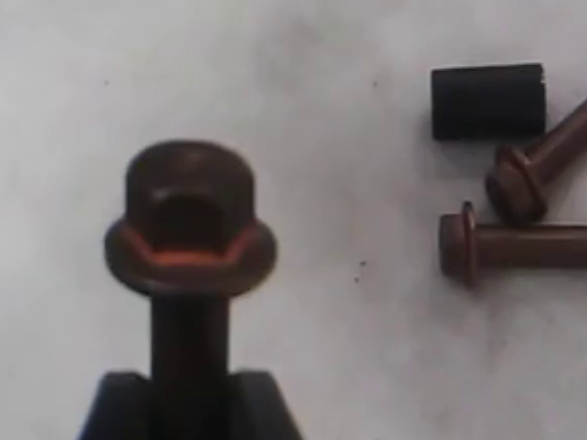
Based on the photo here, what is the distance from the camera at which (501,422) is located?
266 millimetres

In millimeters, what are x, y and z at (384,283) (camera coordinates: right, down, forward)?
(25, 17, 281)

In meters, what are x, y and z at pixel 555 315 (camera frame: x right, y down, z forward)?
(0.069, 0.025, 0.276)

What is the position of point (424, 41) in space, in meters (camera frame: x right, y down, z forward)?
(0.040, -0.055, 0.303)

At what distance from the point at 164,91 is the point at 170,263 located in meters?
0.22

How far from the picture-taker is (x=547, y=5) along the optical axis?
0.30 meters

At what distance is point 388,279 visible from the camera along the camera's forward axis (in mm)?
281

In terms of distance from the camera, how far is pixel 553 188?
0.944ft

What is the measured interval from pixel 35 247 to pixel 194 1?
0.313 ft

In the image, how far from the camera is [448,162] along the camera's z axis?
292 millimetres

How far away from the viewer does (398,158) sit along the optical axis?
29.3 centimetres

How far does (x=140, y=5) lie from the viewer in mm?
320

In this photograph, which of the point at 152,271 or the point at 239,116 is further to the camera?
the point at 239,116

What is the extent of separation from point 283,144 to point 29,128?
8.4cm

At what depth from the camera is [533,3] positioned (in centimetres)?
30.2

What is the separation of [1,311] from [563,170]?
0.17m

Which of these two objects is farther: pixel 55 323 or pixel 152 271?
pixel 55 323

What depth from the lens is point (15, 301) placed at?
11.60 inches

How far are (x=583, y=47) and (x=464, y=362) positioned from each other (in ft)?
0.33

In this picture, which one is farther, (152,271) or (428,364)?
(428,364)

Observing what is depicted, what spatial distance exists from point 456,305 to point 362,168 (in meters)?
0.05
